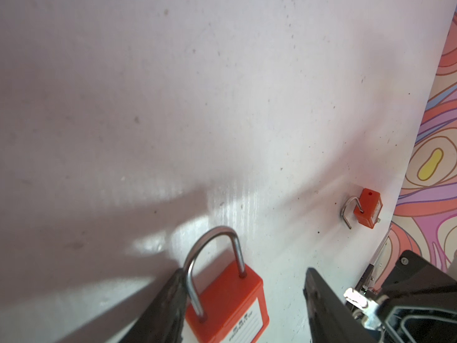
The vertical component of the red padlock at x=229, y=306's offset from the gripper axis, in the wrist image, is two centimetres down.
Looking through the camera, the red padlock at x=229, y=306 is about ten centimetres away.
